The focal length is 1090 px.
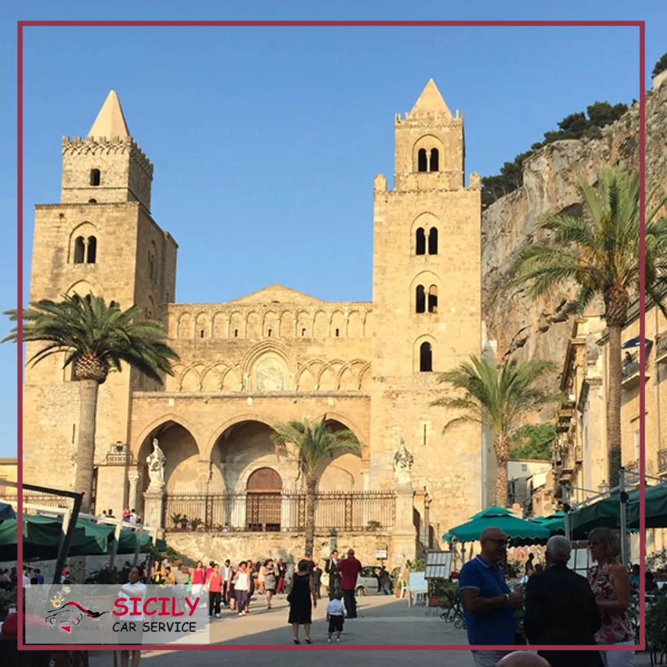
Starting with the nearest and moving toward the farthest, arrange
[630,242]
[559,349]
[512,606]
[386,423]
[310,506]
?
[512,606] → [630,242] → [310,506] → [386,423] → [559,349]

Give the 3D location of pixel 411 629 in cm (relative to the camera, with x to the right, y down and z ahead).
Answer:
(119, 455, 1669)

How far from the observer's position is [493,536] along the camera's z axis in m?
5.48

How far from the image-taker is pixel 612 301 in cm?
1792

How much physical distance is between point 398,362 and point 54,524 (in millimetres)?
29807

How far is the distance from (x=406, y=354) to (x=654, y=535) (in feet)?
52.3

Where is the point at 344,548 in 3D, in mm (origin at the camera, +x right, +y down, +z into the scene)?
(337, 6334, 32031)

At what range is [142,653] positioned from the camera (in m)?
13.3

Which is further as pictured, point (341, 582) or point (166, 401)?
point (166, 401)

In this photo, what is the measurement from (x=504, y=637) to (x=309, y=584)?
9082mm

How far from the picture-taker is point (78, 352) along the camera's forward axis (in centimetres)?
2578

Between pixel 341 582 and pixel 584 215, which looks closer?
pixel 341 582

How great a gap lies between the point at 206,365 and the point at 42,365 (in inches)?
292

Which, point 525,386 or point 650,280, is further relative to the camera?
point 525,386

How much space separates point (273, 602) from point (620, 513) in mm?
15308

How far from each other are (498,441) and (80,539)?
21.3 meters

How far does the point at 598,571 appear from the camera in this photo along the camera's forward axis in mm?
6141

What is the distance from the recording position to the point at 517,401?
109 ft

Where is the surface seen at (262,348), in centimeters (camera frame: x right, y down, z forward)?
(-305, 65, 4647)

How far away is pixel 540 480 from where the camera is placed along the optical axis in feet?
189

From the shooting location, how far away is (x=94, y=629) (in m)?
10.8

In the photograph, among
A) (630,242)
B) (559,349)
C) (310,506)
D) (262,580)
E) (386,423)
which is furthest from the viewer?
(559,349)

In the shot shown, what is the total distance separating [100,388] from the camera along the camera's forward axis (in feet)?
134
